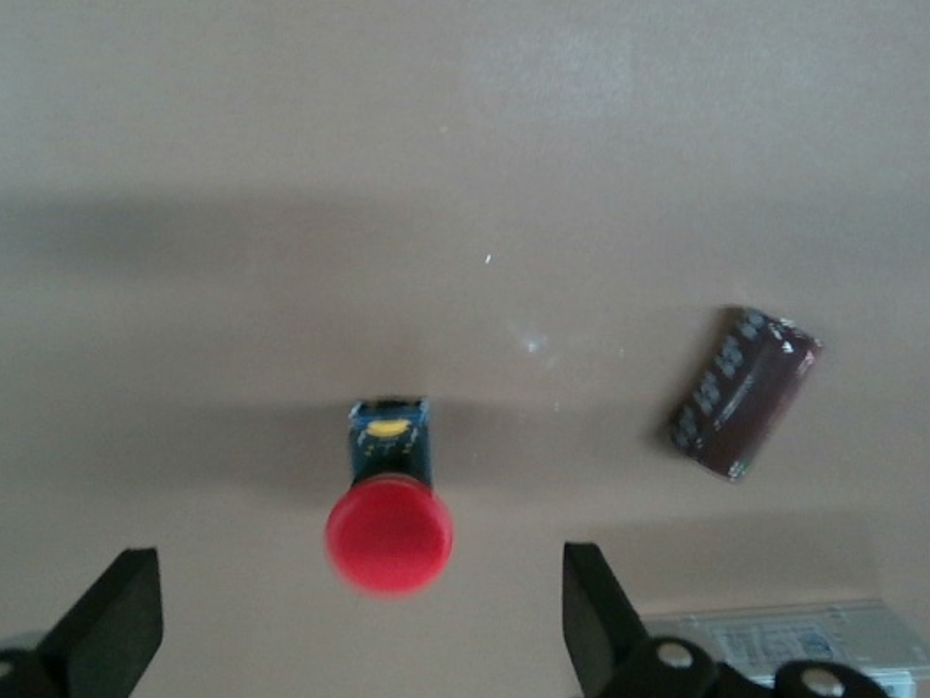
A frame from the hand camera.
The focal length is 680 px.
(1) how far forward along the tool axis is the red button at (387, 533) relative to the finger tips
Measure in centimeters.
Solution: 4.0 centimeters
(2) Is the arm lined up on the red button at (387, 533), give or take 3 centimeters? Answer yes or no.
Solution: yes
